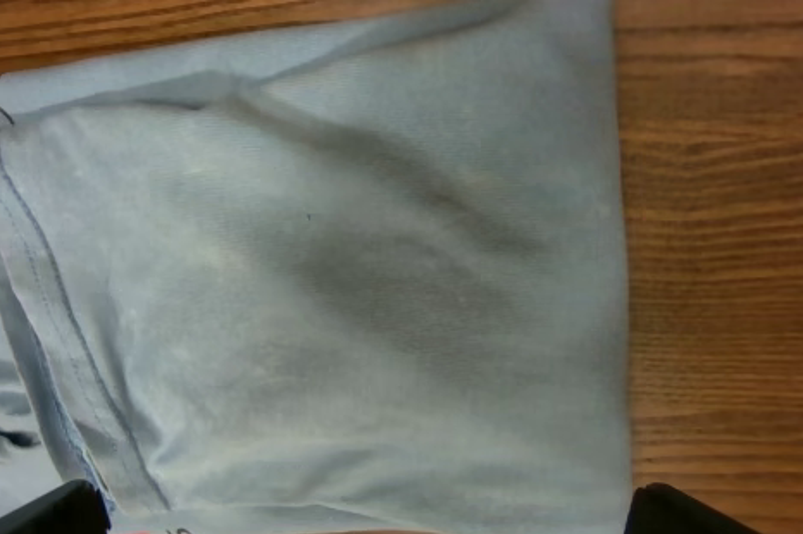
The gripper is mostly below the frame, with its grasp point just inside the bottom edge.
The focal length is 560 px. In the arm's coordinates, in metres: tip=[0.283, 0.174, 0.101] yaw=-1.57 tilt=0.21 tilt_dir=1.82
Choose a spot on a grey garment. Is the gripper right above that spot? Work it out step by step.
Grey garment: at (304, 252)
Spot straight below the gripper: (432, 265)
Gap right in the image ≈ -0.045 m
Gap up in the image ≈ 0.002 m
Image right, in the arm's axes = (cos(yaw), sin(yaw)) = (cos(-1.57), sin(-1.57)) = (0.001, -1.000)
Image up, in the arm's axes = (-sin(yaw), cos(yaw)) = (1.000, 0.001)
Move = gap right × image right + gap up × image up = -0.045 × (0.001, -1.000) + 0.002 × (1.000, 0.001) = (0.002, 0.045) m
Goal = tip + move = (0.283, 0.174) + (0.002, 0.045) = (0.285, 0.219) m
Length of the move = √(0.002² + 0.045²) = 0.045 m
Lined up (within 0.02 m)? 0.045 ≥ 0.02, so no
